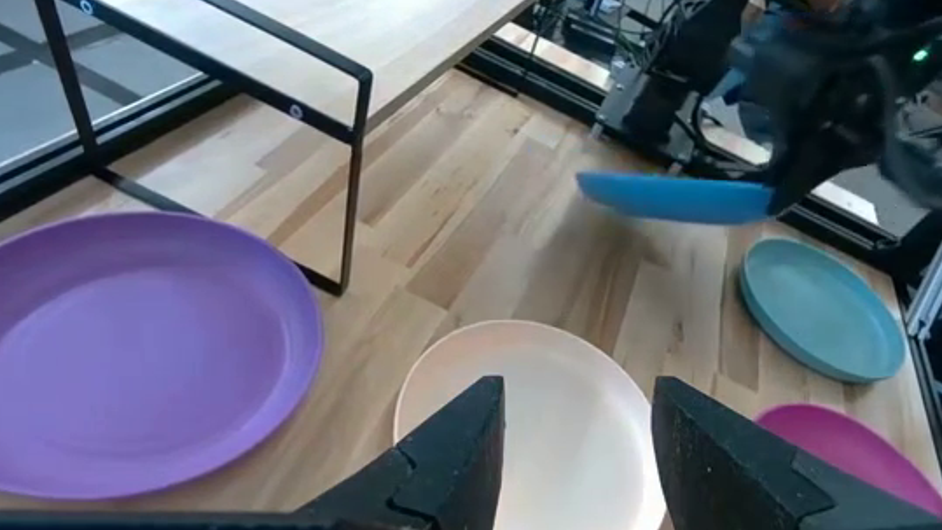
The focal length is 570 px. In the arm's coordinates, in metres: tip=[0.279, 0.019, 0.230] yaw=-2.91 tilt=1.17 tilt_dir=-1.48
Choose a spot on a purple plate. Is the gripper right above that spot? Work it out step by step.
Purple plate: pixel (130, 350)
Where the gripper would land: below the image
Error right in the image ≈ -0.189 m
Error up in the image ≈ 0.153 m
Image right, in the arm's axes = (cos(yaw), sin(yaw)) = (cos(-2.91), sin(-2.91)) = (-0.973, -0.230)
Image up, in the arm's axes = (-sin(yaw), cos(yaw)) = (0.230, -0.973)
Move = error right · image right + error up · image up = -0.189 · (-0.973, -0.230) + 0.153 · (0.230, -0.973) = (0.219, -0.105) m
New position = tip + move = (0.279, 0.019) + (0.219, -0.105) = (0.498, -0.086) m
Distance to move = √(0.219² + (-0.105)²) = 0.243 m
Lined up (within 0.02 m)? 0.243 ≥ 0.02, so no
